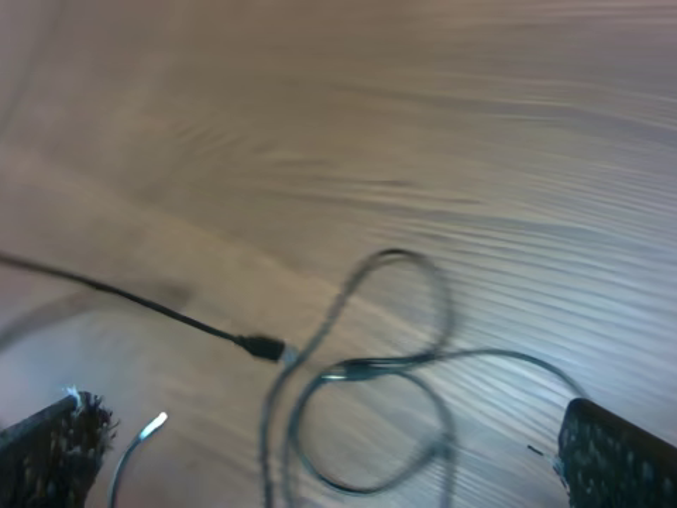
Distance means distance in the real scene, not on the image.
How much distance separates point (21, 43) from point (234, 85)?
561 millimetres

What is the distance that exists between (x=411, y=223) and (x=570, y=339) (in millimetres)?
165

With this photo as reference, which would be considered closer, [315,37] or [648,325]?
[648,325]

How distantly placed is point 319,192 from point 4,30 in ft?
2.521

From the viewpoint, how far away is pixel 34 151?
796mm

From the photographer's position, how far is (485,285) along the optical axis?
38.2 centimetres

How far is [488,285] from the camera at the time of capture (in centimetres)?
38.1

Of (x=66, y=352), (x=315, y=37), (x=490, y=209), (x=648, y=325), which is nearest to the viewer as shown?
(x=648, y=325)

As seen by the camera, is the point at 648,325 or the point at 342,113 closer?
the point at 648,325

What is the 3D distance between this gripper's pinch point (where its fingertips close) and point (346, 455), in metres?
0.333

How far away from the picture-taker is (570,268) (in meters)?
0.356

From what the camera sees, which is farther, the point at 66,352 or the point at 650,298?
the point at 66,352

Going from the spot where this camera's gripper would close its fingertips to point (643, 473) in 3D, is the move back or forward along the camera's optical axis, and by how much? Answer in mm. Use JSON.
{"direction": "back", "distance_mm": 25}

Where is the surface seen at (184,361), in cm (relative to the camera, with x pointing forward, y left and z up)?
(50.9, 17.1, -12.0)

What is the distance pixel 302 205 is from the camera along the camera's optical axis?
0.492 m

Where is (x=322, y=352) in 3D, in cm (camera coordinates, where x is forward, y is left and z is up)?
(43.4, 1.5, -9.2)

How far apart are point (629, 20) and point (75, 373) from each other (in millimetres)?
715

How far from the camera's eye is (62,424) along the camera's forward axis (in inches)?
3.07

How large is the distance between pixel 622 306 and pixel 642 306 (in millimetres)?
12

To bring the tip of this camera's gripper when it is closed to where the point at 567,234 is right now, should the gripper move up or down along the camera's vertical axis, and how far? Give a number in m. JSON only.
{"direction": "up", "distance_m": 0.050}

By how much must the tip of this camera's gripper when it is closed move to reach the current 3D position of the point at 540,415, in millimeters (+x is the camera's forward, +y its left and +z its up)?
(243, -150, -85)

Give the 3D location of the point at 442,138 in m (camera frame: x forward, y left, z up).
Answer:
(0.438, -0.100, 0.110)

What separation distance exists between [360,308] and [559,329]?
16.9 centimetres

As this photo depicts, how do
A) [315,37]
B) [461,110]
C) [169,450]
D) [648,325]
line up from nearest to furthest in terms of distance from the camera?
[648,325] < [461,110] < [169,450] < [315,37]

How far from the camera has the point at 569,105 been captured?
391mm

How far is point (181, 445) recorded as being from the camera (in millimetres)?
480

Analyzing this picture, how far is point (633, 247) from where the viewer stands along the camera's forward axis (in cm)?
34.0
